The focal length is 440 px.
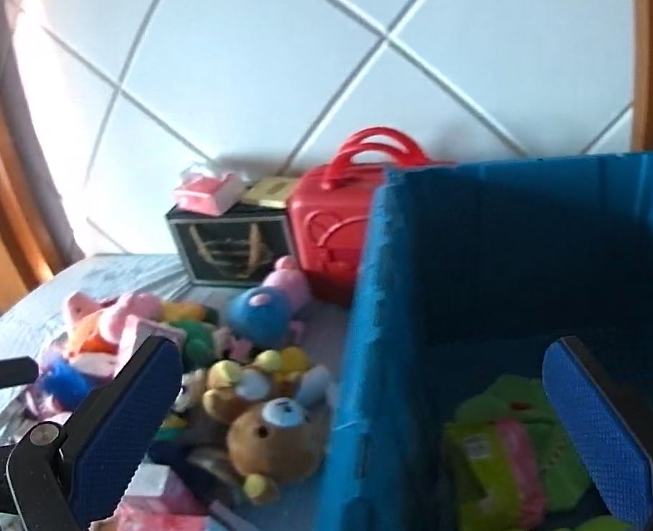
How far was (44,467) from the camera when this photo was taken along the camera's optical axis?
6.5cm

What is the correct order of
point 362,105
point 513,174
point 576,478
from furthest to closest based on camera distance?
point 362,105 > point 513,174 > point 576,478

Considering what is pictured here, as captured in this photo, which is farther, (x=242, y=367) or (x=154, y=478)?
(x=242, y=367)

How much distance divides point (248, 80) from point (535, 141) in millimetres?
562

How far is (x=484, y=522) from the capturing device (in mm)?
381

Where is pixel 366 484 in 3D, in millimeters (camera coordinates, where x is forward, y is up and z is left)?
(218, -119, -19)

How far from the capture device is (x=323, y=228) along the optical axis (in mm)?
708

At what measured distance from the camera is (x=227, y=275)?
35.43 inches

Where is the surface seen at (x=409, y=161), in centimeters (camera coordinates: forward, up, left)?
(64.1, 15.5, -12.4)

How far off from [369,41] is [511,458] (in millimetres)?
682

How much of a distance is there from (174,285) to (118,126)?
39.4 centimetres

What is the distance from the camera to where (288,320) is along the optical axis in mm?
707

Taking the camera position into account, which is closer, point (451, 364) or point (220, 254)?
point (451, 364)

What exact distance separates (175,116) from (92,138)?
0.907 feet

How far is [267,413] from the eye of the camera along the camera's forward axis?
1.649 feet

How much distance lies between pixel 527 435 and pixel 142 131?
947 millimetres

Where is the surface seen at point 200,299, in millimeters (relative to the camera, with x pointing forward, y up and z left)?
(914, -75, 267)

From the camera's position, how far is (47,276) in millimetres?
1162

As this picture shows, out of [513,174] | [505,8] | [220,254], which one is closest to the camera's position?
[513,174]

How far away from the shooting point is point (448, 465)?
0.477 metres

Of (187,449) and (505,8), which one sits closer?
(187,449)

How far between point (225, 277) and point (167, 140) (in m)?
0.332

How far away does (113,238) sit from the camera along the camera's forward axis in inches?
44.78
